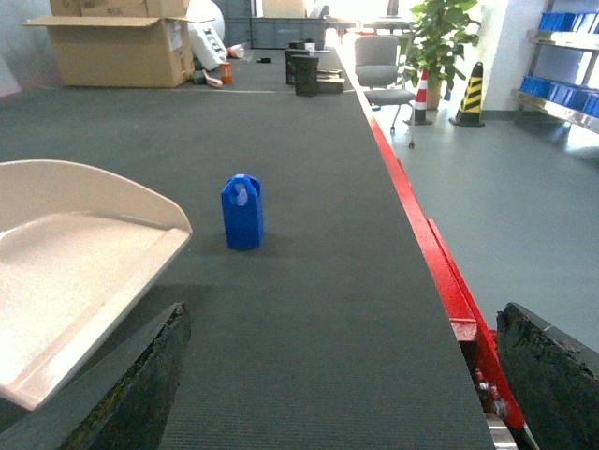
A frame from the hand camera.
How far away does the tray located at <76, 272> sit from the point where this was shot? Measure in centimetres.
The camera is 34.9 centimetres from the tray located at <76, 272>.
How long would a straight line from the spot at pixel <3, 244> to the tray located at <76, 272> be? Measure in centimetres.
Around 7.5 centimetres.
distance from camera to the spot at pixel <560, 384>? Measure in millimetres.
I'd say 76 millimetres.
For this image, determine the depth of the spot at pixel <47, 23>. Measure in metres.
Estimated at 1.293 metres.
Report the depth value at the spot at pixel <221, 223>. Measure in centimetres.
The depth is 56.8 centimetres.
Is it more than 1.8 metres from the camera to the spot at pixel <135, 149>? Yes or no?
no
